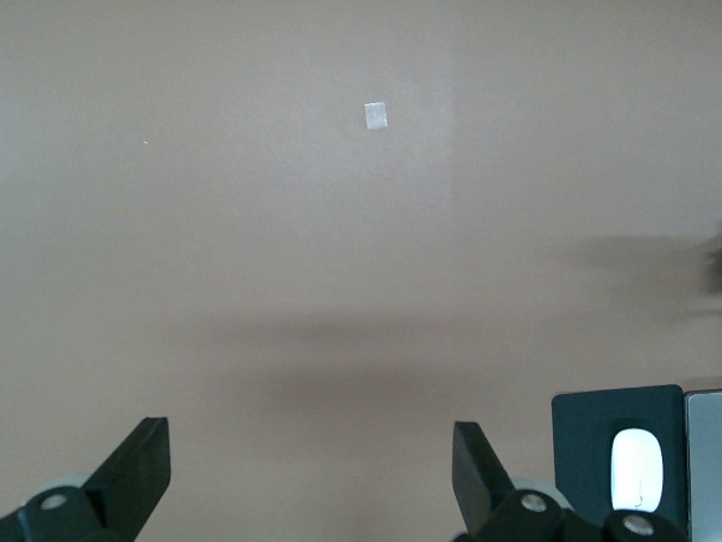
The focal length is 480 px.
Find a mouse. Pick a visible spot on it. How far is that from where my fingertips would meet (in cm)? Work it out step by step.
Where the fingertips would meet: pixel (312, 431), depth ≈ 16.4 cm
Mouse: pixel (635, 460), depth ≈ 57.8 cm
Ahead = object depth − fingertip depth = 57.8 − 16.4 = 41.4 cm
Right of the fingertips ≈ 36.5 cm
Down from the fingertips ≈ 19.4 cm
Total distance = √(ahead² + right² + down²) = √(41.4² + 36.5² + 19.4²) = 58.5 cm
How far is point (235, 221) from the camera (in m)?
0.58
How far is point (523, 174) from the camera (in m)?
0.57
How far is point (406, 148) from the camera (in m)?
0.57
